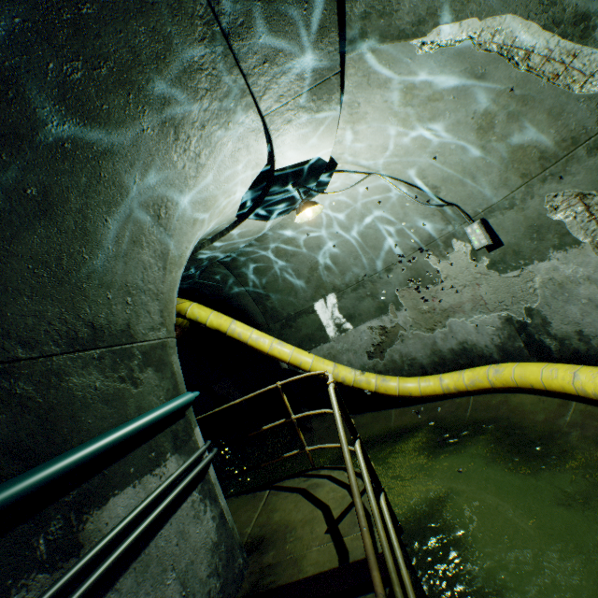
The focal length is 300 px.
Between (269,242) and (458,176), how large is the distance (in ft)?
11.6

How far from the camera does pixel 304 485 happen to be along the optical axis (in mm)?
3762

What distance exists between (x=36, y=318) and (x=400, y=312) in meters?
5.98

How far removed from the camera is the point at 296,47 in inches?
90.8

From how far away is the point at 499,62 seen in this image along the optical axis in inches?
104

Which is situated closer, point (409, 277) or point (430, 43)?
point (430, 43)

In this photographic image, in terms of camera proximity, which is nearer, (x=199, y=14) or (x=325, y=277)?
(x=199, y=14)

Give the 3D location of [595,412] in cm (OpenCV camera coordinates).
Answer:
(364, 139, 367)

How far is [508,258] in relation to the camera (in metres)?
4.36

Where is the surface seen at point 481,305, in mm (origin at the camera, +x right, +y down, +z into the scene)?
(3133, 104, 5129)

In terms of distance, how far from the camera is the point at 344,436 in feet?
6.75

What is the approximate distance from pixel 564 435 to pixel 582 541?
1408 millimetres

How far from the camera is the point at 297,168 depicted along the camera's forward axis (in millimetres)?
3994

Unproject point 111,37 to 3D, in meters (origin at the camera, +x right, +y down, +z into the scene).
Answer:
(-1.05, -1.46, 1.68)

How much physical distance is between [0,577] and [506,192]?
17.6 feet

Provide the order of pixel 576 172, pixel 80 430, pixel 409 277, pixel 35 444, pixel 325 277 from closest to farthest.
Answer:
1. pixel 35 444
2. pixel 80 430
3. pixel 576 172
4. pixel 409 277
5. pixel 325 277

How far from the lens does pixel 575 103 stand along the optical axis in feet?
8.48

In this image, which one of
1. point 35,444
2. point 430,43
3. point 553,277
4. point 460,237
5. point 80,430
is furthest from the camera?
point 460,237

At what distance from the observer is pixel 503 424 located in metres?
4.57

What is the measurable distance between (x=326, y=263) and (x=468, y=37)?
450 centimetres

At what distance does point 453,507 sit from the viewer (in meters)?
3.70

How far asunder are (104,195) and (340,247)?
16.0 feet

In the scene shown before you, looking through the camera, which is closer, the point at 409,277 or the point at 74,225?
the point at 74,225
